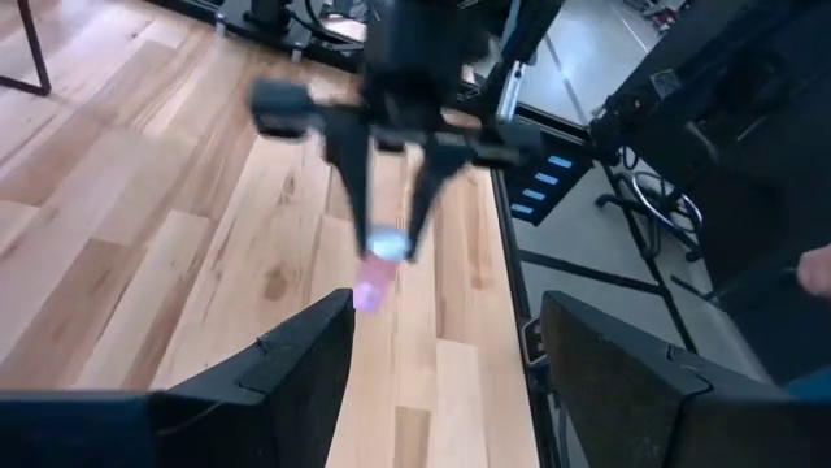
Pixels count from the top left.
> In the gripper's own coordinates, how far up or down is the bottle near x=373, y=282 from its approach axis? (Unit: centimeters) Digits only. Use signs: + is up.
-7.7
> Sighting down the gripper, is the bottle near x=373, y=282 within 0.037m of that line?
No
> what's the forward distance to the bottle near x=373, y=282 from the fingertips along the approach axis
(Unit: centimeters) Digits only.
17.4
